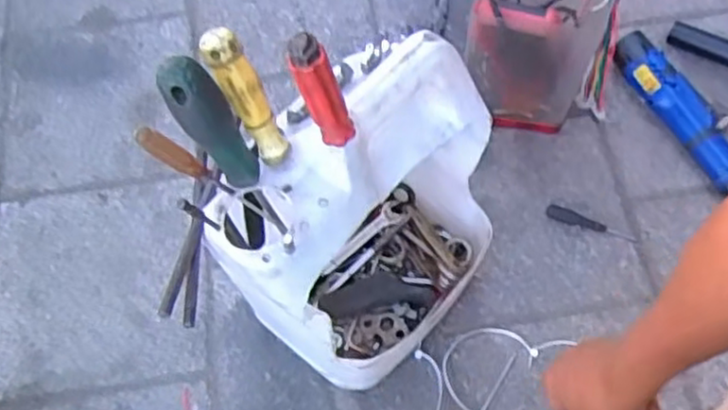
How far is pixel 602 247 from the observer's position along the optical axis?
80.9 cm

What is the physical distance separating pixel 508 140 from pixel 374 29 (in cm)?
25.8

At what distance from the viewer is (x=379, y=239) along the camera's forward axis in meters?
0.80

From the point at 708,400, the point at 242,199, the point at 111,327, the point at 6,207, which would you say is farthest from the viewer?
the point at 6,207

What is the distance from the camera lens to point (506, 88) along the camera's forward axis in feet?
2.66

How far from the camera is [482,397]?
74.0cm

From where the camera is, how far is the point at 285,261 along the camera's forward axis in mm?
481

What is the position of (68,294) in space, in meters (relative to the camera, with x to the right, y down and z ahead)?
(-0.354, 0.107, 0.847)

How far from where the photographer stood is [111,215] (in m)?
0.89

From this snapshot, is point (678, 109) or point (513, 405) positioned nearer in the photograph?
point (513, 405)

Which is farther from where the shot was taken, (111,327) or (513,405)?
(111,327)

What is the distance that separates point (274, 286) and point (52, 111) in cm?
63.1

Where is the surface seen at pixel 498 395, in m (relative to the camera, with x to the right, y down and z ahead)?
(0.141, 0.200, 0.741)

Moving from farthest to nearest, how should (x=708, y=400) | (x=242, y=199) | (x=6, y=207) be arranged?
1. (x=6, y=207)
2. (x=708, y=400)
3. (x=242, y=199)

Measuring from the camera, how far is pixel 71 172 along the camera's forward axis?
922 millimetres

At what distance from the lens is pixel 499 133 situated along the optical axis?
88.0cm

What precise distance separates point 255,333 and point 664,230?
1.585 feet

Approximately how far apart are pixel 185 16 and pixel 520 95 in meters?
0.51

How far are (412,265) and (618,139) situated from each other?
31.1cm

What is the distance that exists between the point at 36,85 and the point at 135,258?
336 millimetres

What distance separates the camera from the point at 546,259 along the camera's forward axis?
2.649ft

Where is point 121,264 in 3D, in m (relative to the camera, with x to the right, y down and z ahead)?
(-0.294, 0.072, 0.857)

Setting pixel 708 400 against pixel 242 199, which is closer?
pixel 242 199
